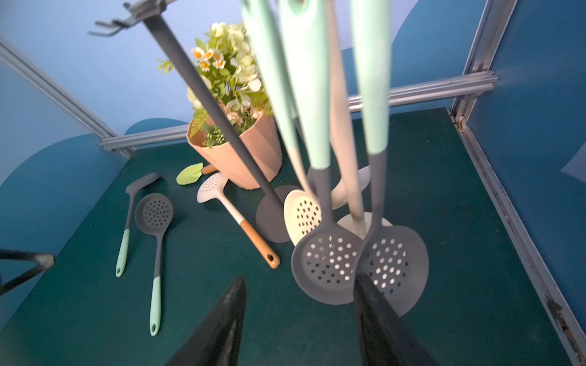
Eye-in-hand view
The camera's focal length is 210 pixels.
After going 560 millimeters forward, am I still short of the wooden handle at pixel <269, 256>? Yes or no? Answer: No.
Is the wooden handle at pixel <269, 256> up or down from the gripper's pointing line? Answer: down
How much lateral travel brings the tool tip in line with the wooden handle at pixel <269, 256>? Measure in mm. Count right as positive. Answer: -52
